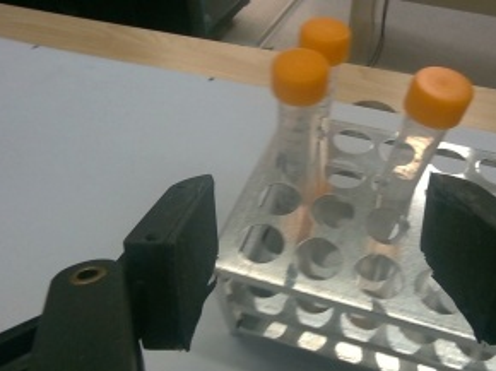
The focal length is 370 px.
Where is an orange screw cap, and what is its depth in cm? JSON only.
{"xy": [325, 35], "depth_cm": 14.6}
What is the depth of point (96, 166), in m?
0.275
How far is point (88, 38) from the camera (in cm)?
43.7
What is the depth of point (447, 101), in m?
0.119
